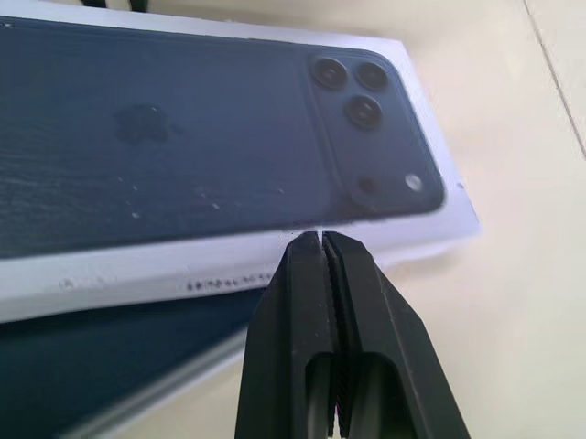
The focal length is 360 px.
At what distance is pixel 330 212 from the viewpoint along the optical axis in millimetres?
109

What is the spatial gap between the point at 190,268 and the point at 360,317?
5.1 centimetres

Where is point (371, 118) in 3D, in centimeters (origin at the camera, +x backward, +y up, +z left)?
(-13.4, 3.7, -3.1)

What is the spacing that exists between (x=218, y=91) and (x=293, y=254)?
6.6 cm

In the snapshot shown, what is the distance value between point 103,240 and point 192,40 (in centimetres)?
7.3

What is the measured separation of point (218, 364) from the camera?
0.098 metres

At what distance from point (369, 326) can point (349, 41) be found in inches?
4.87

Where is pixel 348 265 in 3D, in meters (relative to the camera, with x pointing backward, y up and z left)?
(-0.073, -0.009, -0.012)

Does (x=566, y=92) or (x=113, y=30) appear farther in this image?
(x=566, y=92)

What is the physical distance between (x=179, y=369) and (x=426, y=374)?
6.5 cm

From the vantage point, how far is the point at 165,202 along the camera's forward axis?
98mm

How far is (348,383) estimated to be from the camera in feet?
0.200

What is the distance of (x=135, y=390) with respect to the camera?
9.3 centimetres

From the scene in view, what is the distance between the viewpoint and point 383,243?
0.375 ft

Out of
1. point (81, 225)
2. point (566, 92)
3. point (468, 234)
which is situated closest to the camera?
point (81, 225)

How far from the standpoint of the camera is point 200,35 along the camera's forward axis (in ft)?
0.403

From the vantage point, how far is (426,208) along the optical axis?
0.126 m

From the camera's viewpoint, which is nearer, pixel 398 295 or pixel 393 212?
pixel 398 295

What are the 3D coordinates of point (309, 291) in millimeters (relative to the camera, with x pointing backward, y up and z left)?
(-68, -14, -4)

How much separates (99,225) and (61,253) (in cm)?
1.1

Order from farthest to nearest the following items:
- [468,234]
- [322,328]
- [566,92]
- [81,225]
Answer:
[566,92]
[468,234]
[81,225]
[322,328]

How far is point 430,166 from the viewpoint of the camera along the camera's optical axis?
0.135 m

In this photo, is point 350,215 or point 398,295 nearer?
point 398,295
